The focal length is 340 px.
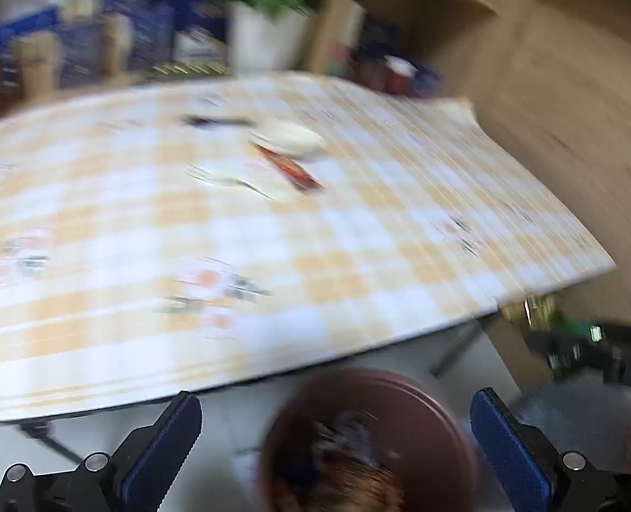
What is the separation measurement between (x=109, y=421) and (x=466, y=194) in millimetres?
775

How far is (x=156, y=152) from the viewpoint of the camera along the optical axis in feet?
1.126

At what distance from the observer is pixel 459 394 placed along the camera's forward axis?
0.752 m

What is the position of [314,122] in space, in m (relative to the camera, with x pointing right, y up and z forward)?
(-0.003, 0.207, 0.488)

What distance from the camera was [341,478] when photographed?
0.343 meters

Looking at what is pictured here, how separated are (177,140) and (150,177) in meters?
0.087

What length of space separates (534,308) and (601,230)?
0.636 m

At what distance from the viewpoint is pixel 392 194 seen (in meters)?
0.381

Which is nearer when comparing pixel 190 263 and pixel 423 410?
pixel 190 263

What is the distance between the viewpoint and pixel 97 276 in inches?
8.32

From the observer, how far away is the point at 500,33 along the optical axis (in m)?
0.639

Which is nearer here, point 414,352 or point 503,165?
point 503,165

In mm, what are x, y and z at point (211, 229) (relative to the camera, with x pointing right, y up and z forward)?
(-87, 23, 271)

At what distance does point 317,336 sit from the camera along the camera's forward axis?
22.1cm

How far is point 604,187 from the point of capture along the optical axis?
1.796 ft

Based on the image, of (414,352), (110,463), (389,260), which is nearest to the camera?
(110,463)

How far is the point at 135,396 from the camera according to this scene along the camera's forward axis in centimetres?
16.1

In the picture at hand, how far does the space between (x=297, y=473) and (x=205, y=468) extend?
0.262 meters

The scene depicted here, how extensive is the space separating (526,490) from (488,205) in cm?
45.3

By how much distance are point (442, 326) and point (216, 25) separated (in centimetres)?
87.1

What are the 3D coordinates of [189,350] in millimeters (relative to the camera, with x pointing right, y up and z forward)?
(-79, -57, 191)

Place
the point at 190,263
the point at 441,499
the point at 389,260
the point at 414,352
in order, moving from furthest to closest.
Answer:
the point at 414,352 > the point at 441,499 > the point at 389,260 > the point at 190,263

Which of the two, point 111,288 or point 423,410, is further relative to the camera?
point 423,410
